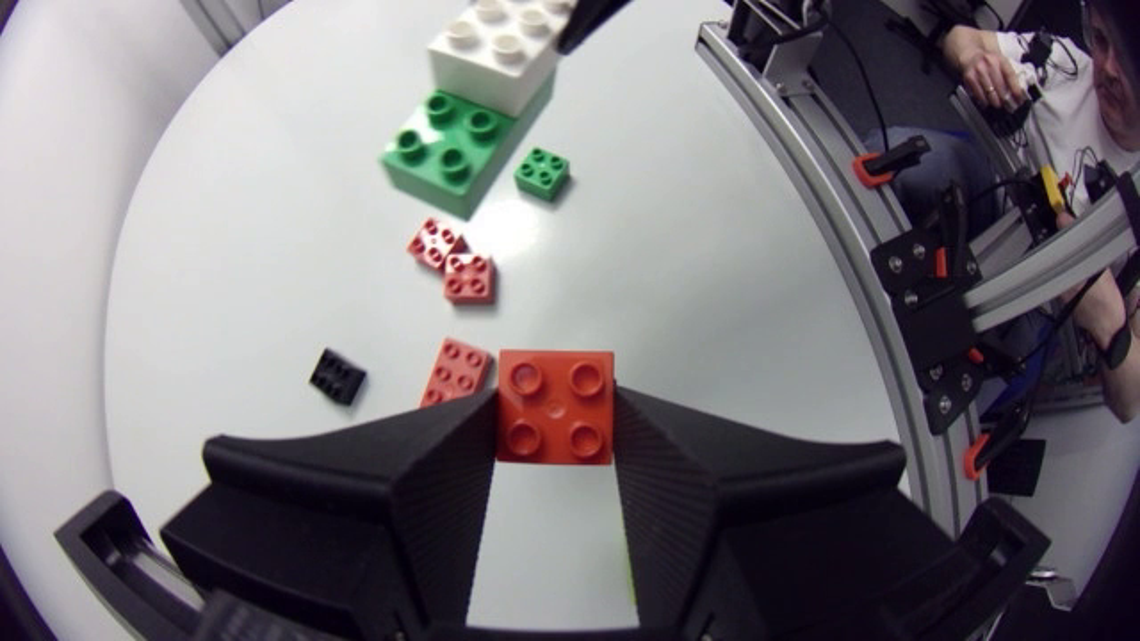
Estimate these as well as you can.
To grasp the green brick at column 544, row 170, what opening width is needed?

I'd put it at 35mm.

Range to the green brick at column 544, row 170?

294mm or so.

Tell me the distance between the camera and the white brick at column 492, row 52.

Looks like 99mm.

